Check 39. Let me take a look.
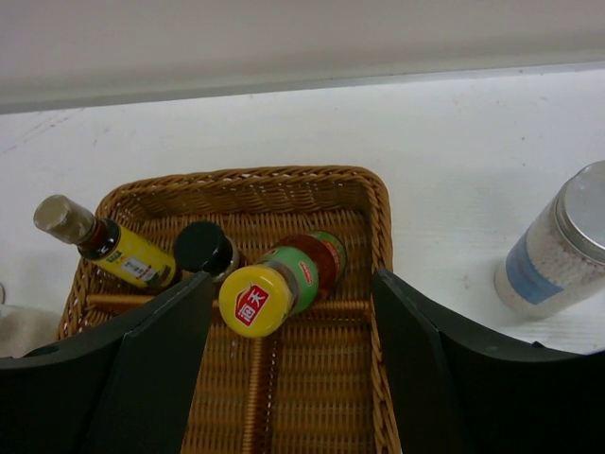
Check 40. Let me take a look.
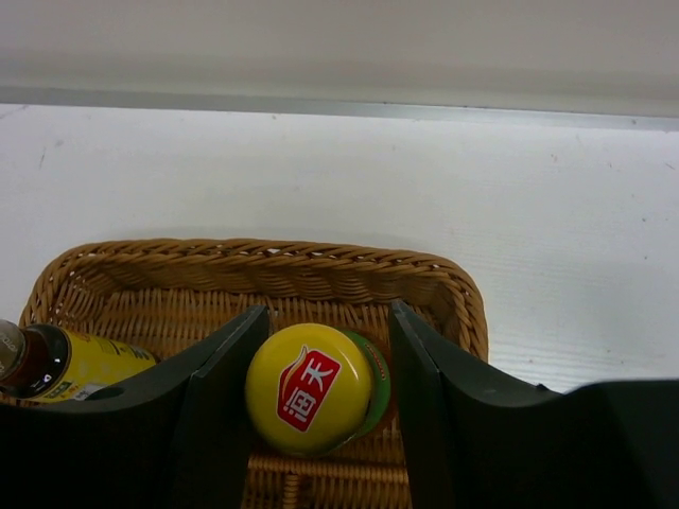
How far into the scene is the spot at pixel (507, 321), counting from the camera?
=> About 302 millimetres
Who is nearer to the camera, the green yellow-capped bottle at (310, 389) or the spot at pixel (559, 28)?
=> The green yellow-capped bottle at (310, 389)
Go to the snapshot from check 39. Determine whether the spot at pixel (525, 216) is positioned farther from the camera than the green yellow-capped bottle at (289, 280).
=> Yes
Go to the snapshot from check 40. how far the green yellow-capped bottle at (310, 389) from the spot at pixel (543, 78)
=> About 370 millimetres
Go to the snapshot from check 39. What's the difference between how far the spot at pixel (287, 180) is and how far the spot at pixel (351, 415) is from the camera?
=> About 47 millimetres
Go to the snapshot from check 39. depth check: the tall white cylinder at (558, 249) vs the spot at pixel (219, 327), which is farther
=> The spot at pixel (219, 327)
